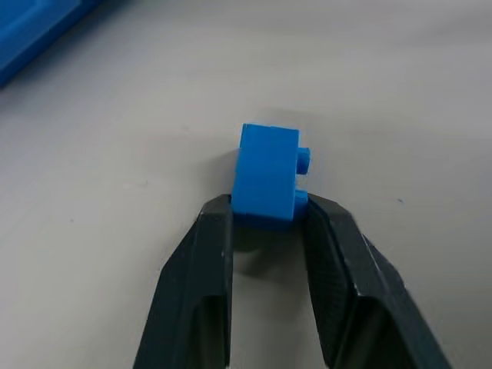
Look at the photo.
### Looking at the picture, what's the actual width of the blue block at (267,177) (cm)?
1.8 cm.

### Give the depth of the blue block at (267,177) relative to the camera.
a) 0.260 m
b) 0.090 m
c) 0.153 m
b)

